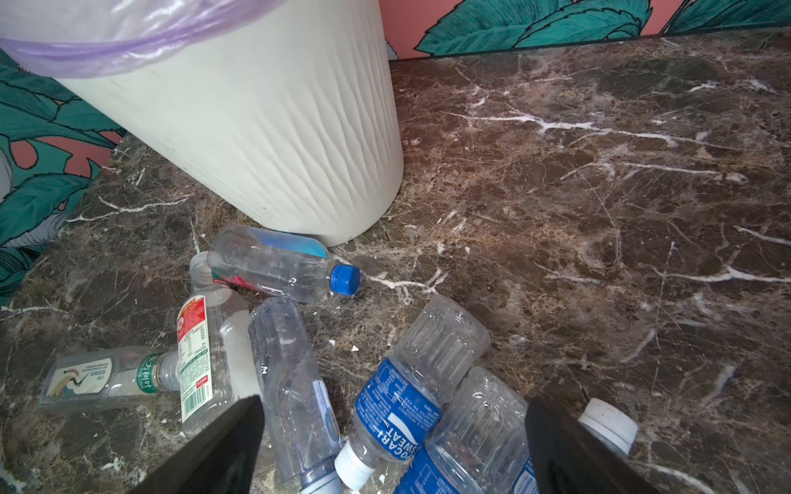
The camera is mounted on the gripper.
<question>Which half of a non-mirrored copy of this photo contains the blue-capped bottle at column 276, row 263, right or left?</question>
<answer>left</answer>
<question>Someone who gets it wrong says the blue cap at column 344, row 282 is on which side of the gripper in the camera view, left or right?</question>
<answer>right</answer>
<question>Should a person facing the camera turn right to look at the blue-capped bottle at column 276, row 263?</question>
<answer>yes</answer>
